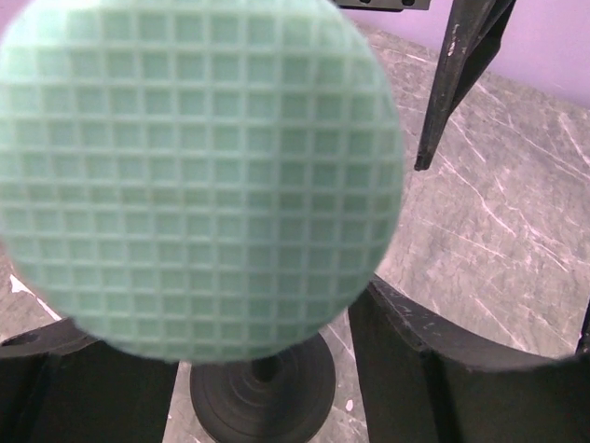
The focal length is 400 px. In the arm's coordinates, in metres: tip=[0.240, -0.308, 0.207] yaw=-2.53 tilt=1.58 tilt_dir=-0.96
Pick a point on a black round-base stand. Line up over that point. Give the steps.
Black round-base stand: at (263, 398)
Where the gripper would land: (266, 405)
Gap right in the picture ≈ -0.003 m
Gap up in the picture ≈ 0.005 m
Picture right, in the arm's axes = (cos(yaw), sin(yaw)) = (cos(-2.53), sin(-2.53)) = (-0.819, -0.574)
Picture up, in the arm's axes = (-sin(yaw), cos(yaw)) = (0.574, -0.819)
Move = gap right × picture right + gap up × picture up = -0.003 × (-0.819, -0.574) + 0.005 × (0.574, -0.819) = (0.005, -0.002) m
Target = tip + move = (0.240, -0.308) + (0.005, -0.002) = (0.245, -0.310) m
Distance to move = √(0.005² + (-0.002)²) = 0.005 m
Already lined up (within 0.02 m)? 0.005 < 0.02, so yes
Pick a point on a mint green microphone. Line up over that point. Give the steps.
Mint green microphone: at (189, 163)
Where the gripper would land: (266, 405)
Gap right in the picture ≈ -0.013 m
Gap up in the picture ≈ -0.035 m, after correcting for the viewing angle (in raw pixels, the point is above the landing spot)
Picture right, in the arm's axes = (cos(yaw), sin(yaw)) = (cos(-2.53), sin(-2.53)) = (-0.819, -0.574)
Picture up, in the arm's axes = (-sin(yaw), cos(yaw)) = (0.574, -0.819)
Move = gap right × picture right + gap up × picture up = -0.013 × (-0.819, -0.574) + (-0.035) × (0.574, -0.819) = (-0.009, 0.036) m
Target = tip + move = (0.240, -0.308) + (-0.009, 0.036) = (0.231, -0.272) m
Distance to move = √((-0.009)² + 0.036²) = 0.037 m
Already lined up (within 0.02 m)? 0.037 ≥ 0.02, so no
